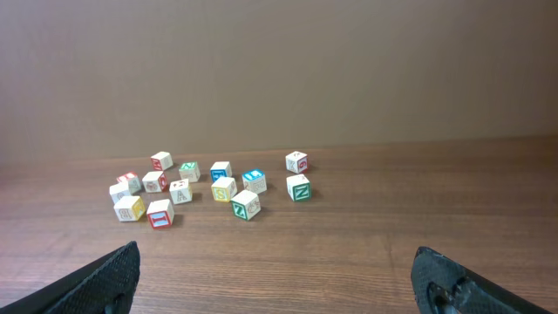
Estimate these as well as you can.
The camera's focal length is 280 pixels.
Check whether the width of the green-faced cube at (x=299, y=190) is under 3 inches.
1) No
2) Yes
2
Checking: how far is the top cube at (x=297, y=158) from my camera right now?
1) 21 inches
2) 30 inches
1
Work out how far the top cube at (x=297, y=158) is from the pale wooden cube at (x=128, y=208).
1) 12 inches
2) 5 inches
1
